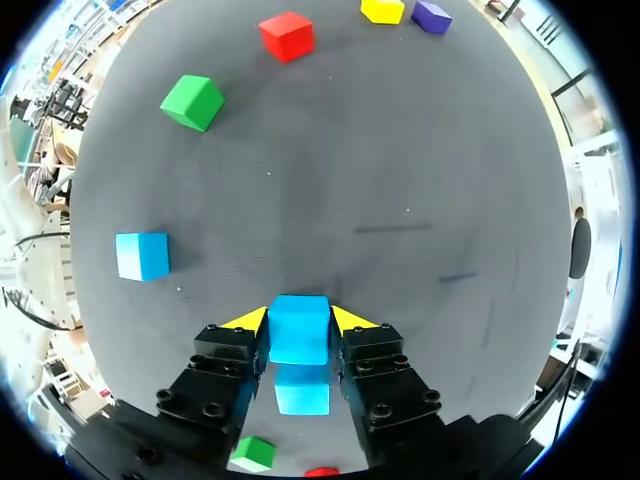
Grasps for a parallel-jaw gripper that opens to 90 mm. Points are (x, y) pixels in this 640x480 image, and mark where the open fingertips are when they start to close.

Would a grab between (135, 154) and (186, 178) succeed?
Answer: No

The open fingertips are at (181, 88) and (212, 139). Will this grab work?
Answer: Yes

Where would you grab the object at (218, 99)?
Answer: [[157, 130], [248, 96]]

